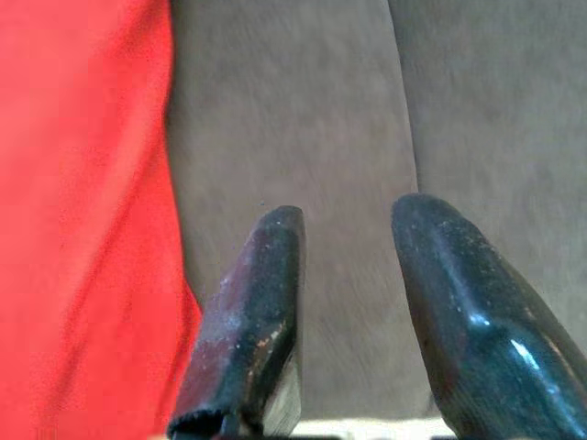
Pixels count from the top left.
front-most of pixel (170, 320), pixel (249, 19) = Pixel (170, 320)
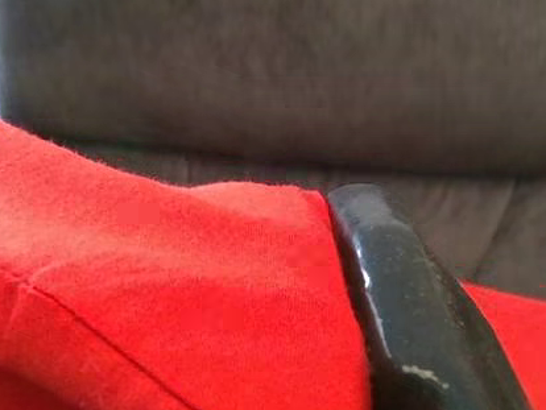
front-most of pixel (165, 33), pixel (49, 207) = Pixel (49, 207)
